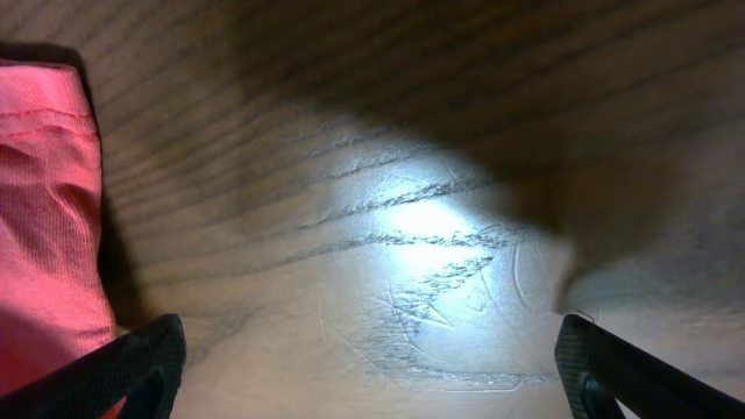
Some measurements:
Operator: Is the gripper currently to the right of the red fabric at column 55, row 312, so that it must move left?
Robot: Yes.
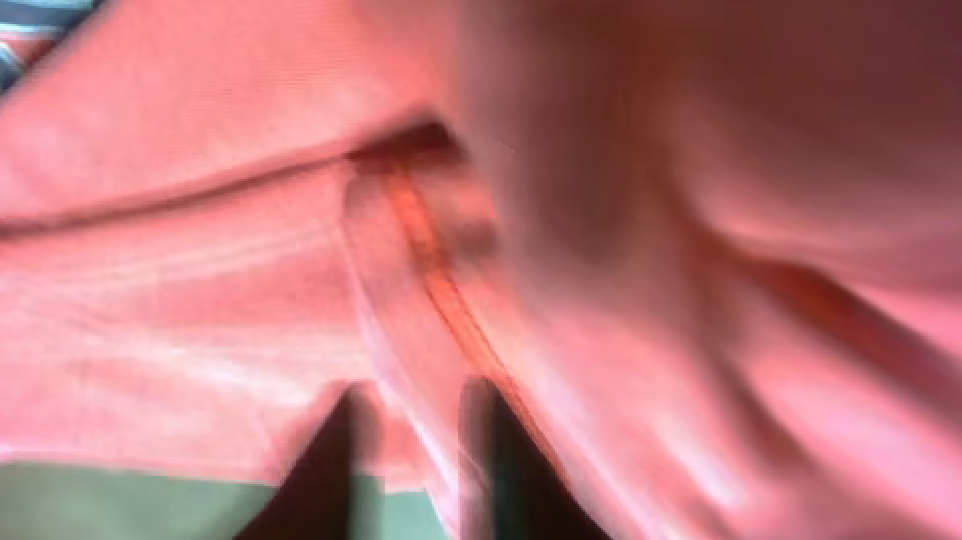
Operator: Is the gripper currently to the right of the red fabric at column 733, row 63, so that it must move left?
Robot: No.
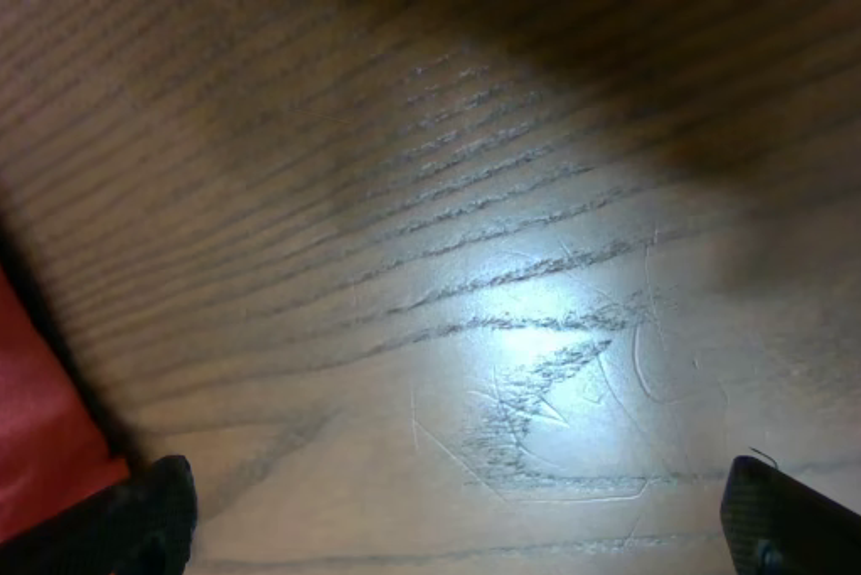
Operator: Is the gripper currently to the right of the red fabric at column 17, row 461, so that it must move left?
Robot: Yes.
